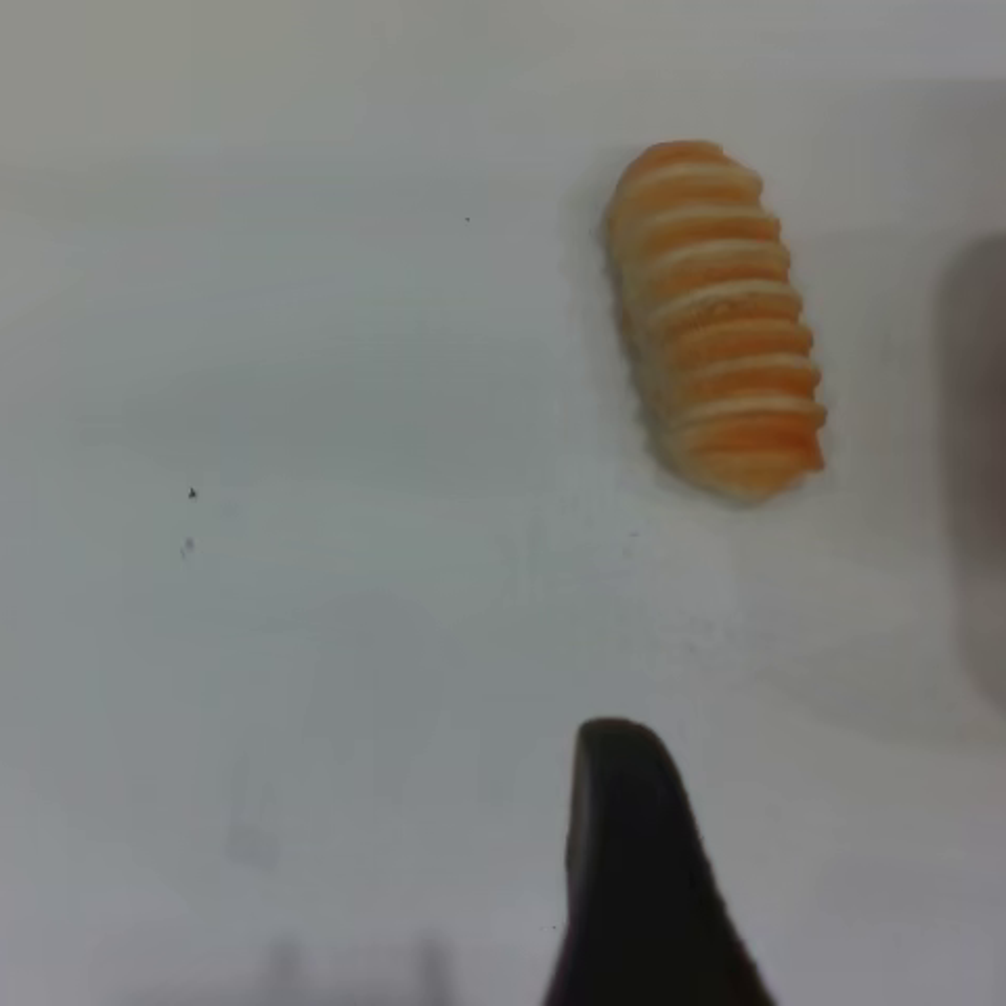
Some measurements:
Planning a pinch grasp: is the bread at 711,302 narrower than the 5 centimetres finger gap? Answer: No.
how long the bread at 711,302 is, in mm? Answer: Somewhere around 148 millimetres.
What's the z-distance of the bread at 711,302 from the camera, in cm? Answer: Looks like 47.6 centimetres.
